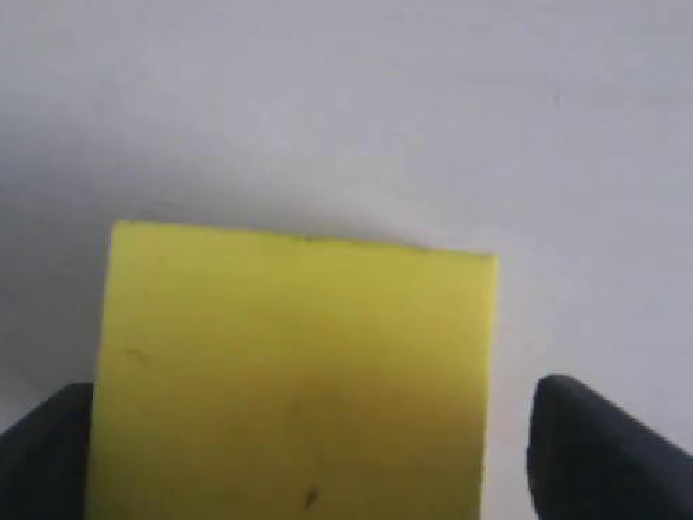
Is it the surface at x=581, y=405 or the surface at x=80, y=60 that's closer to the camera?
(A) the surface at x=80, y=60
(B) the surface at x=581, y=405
B

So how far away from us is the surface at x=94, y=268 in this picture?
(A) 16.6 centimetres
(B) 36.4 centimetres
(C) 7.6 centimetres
A

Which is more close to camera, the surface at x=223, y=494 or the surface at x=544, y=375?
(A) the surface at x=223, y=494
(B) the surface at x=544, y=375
A

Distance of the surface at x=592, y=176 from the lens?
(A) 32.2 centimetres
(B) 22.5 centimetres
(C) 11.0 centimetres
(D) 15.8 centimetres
D

